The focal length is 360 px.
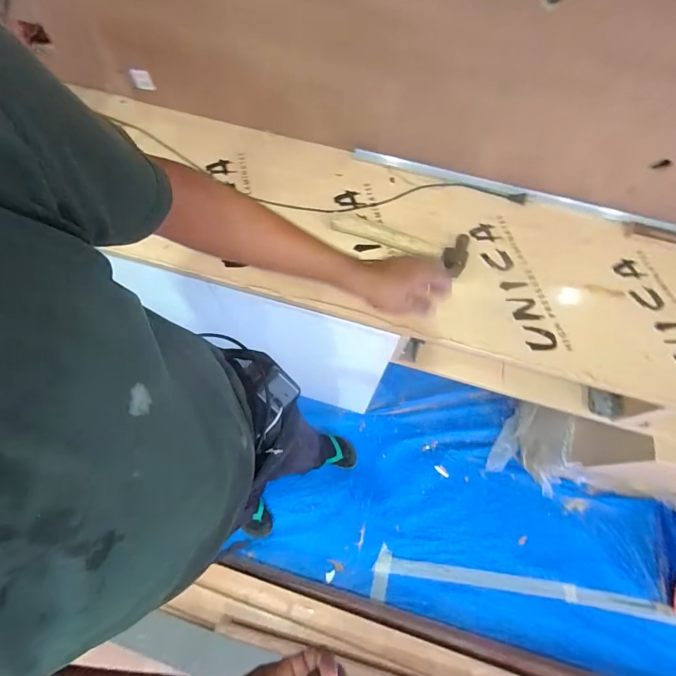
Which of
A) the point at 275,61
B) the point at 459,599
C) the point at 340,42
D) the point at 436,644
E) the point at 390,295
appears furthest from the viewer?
the point at 459,599

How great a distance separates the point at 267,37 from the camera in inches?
27.17

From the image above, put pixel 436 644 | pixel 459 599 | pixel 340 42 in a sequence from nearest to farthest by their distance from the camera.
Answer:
pixel 340 42, pixel 436 644, pixel 459 599

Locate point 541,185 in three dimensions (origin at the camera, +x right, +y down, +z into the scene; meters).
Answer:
(0.441, -0.331, 0.769)

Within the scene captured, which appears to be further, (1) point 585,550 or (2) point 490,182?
(1) point 585,550

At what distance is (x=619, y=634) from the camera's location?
1189 millimetres

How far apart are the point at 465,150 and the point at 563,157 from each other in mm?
189

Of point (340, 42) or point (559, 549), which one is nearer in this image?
point (340, 42)

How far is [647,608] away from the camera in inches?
47.82

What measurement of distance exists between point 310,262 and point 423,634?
46.96 inches

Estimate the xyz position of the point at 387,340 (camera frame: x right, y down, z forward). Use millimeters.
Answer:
(100, 5, 724)

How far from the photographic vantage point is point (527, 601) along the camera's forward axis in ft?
3.973

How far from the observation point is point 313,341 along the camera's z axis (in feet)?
2.759

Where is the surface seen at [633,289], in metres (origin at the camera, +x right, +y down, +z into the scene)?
(0.589, -0.097, 0.710)

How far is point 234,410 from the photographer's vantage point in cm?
39.8

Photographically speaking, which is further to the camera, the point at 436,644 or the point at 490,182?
the point at 436,644

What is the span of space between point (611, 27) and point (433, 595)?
1492mm

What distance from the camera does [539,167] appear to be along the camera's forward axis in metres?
0.741

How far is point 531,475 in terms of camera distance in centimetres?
136.9

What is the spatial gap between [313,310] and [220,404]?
0.359 metres

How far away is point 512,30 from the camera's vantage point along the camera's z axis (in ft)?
1.855

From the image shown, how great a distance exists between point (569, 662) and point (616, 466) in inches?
27.30

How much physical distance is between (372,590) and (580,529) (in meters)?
0.795
